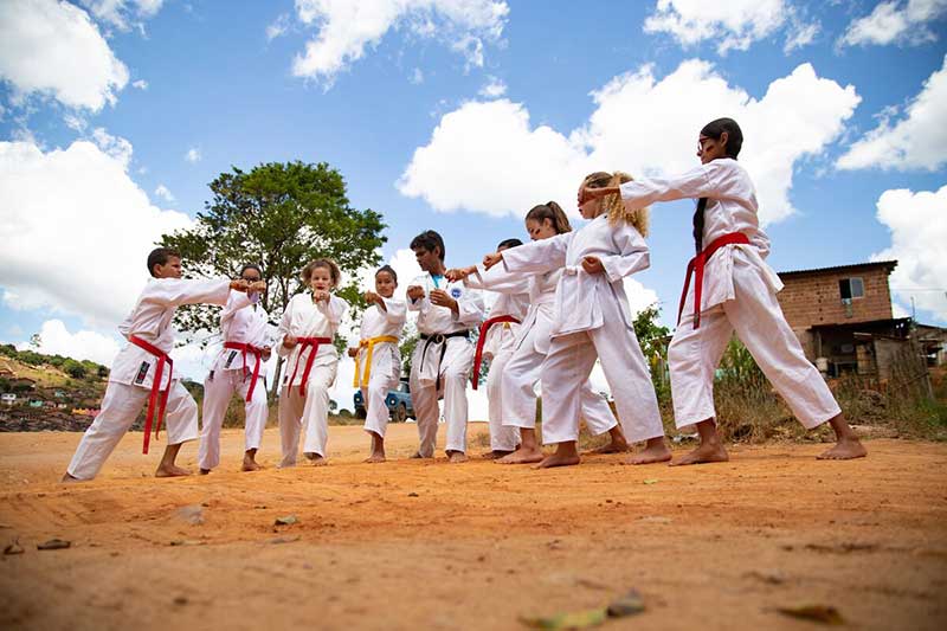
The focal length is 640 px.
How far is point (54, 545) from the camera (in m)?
2.250
